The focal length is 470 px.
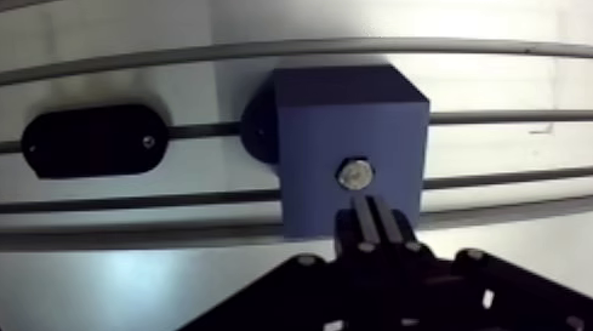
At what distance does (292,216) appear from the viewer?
0.793 feet

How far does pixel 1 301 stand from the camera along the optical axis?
1.079 ft

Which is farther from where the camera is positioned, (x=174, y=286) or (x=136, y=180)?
(x=174, y=286)

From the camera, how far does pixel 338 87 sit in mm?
241

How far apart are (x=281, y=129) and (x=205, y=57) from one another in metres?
0.09

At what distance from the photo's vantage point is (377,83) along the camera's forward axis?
0.813 ft

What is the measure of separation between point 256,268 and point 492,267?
227mm

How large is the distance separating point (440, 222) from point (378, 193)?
114 millimetres

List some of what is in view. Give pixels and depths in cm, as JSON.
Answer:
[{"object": "blue block", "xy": [351, 144], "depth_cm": 22.7}, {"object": "slotted table", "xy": [528, 72], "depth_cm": 28.9}, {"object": "black oval fixture", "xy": [96, 141], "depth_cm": 27.4}]

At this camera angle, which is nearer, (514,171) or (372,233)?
(372,233)

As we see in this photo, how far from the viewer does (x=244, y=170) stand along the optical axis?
0.31 meters

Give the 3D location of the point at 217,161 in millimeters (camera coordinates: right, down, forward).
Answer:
(-51, -2, 302)

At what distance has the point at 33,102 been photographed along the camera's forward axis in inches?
10.71

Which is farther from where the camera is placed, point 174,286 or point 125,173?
point 174,286

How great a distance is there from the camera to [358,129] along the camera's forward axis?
0.733ft

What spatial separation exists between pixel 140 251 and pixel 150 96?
11.3 centimetres

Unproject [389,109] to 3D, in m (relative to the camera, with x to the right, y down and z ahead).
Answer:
(0.045, -0.027, 0.220)

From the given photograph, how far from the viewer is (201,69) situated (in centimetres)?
27.4
